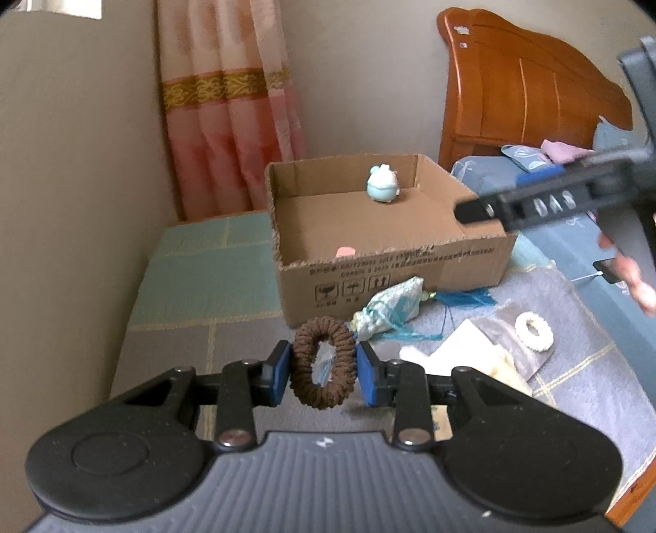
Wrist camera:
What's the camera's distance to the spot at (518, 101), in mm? 903
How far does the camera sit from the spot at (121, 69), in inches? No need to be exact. 12
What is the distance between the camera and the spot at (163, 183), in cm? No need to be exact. 55
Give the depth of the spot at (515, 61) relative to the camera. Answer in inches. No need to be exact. 33
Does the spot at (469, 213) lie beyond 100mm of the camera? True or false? true
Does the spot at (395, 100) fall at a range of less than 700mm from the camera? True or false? false
